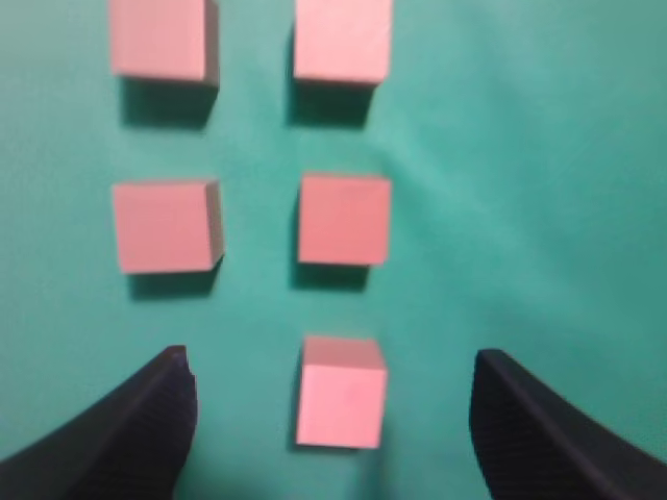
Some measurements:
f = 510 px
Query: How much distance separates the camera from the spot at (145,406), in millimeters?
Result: 90 millimeters, roughly.
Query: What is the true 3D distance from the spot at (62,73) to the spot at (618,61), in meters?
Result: My estimate is 0.202 meters.
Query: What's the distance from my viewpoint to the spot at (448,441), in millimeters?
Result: About 214 millimeters.
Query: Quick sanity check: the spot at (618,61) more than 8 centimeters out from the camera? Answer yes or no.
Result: Yes
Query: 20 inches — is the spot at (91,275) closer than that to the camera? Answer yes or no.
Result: Yes
